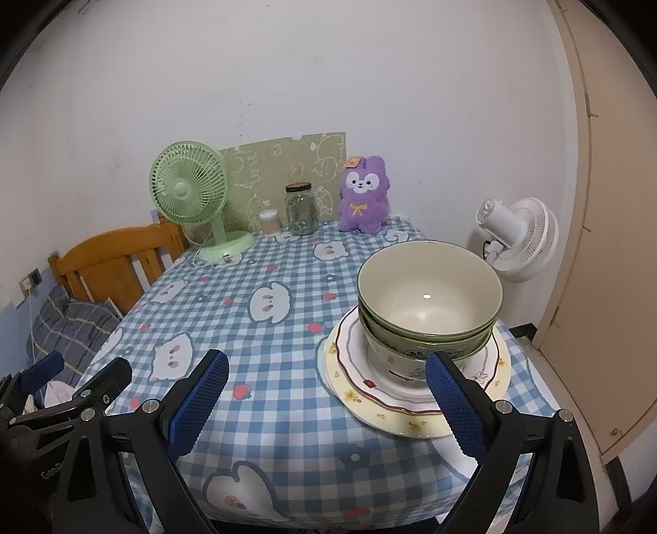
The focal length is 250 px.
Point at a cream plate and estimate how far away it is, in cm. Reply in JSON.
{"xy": [393, 421], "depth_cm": 18.3}
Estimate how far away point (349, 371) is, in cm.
22.5
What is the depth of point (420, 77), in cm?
53.6
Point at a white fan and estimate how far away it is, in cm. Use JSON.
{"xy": [523, 230], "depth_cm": 57.8}
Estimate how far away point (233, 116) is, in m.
0.59
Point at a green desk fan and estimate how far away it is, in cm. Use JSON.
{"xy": [188, 175], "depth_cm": 46.5}
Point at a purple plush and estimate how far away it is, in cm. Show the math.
Location: (364, 184)
Edge pixels: (340, 193), (385, 195)
Span in the image = √((385 - 340)² + (195 - 193)²) = 45 px
Physical span ≈ 12.0 cm
Depth = focal length · physical span / span in the image = 250 · 12.0 / 45 = 66.7 cm
